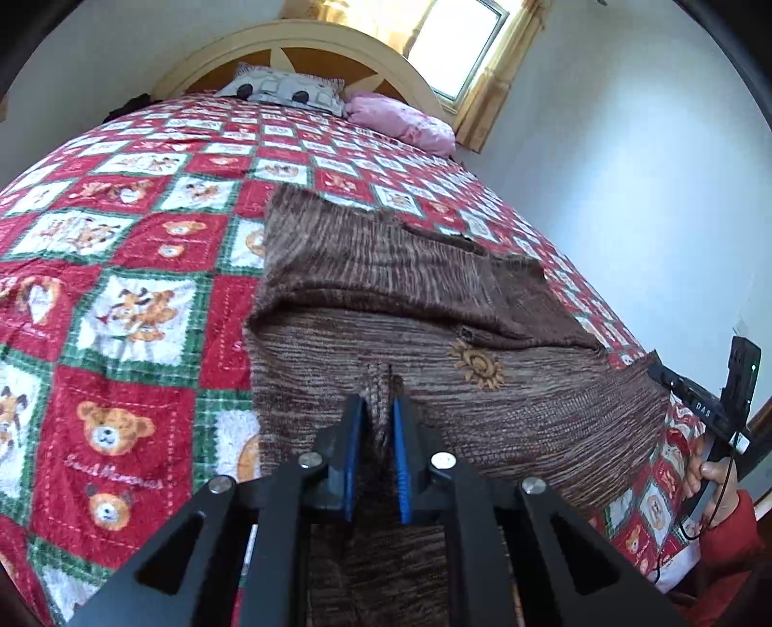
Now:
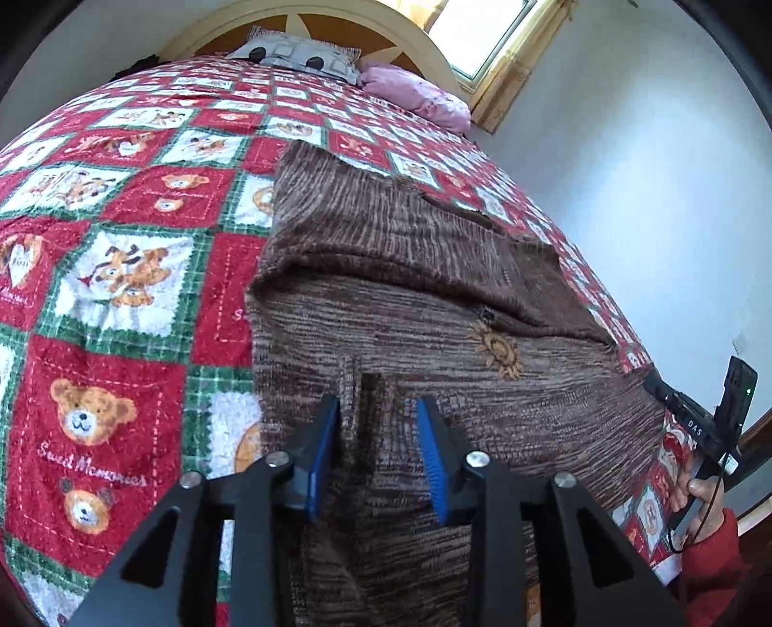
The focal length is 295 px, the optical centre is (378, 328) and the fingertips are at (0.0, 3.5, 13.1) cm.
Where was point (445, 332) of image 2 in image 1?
[424, 351]
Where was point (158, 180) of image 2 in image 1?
[159, 226]
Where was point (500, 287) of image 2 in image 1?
[480, 306]
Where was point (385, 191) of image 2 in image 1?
[367, 225]
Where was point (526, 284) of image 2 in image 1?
[507, 301]
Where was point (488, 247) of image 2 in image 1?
[469, 269]
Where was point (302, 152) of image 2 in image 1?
[288, 194]
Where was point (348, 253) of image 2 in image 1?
[331, 288]
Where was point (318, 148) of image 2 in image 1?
[303, 189]
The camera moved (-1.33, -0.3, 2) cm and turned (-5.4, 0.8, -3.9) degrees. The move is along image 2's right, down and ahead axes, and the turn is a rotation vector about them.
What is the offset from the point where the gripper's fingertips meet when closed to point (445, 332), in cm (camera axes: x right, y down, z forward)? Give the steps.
In image 1: (424, 351)
Lens distortion: small
Without the rotation = (424, 351) rotated by (5.4, -0.8, 3.9) degrees = (419, 326)
Shift in x = 419 - 445 = -26 px
Pixels from centre = 419 - 378 = 41 px
Depth = (focal length × move right - pixels from centre × move ahead) / shift = (295 × (-1.33) - 41 × 2) / (-26) = (-392.35 - 82) / (-26) = -474.35 / (-26) = 18.2 cm
Right of the camera = (x - centre x) × depth / focal length = (445 - 378) × 18.2 / 295 = 4.1 cm
Down from the camera = (y - centre y) × depth / focal length = (332 - 328) × 18.2 / 295 = 0.2 cm
Offset = (right, down, depth) - fingertips = (4.1, 0.2, 18.2) - (0.0, 3.5, 13.1) = (4.1, -3.3, 5.1) cm
Between the fingers? no
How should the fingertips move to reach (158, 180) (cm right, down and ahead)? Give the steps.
In image 1: (159, 226)
Lens distortion: too large to triangulate
Depth by eye ≈ 15.3 cm
Right of the camera ≈ -16.5 cm
Down from the camera ≈ -11.1 cm
Offset = (right, down, depth) - fingertips = (-16.5, -11.1, 15.3) - (0.0, 3.5, 13.1) = (-16.5, -14.6, 2.2) cm
Between the fingers? no
